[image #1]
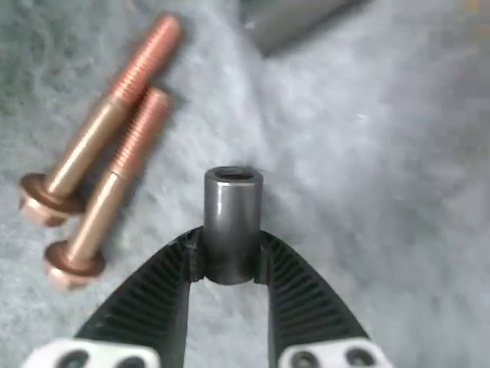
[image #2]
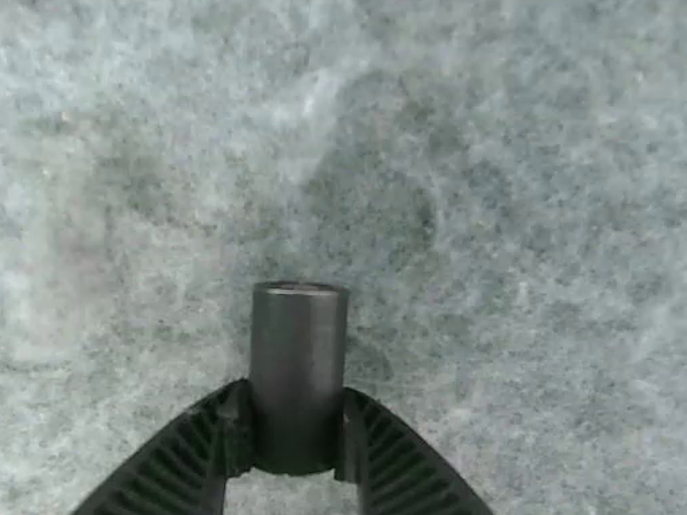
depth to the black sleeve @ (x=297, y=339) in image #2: 4 inches
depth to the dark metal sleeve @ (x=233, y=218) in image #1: 4 inches
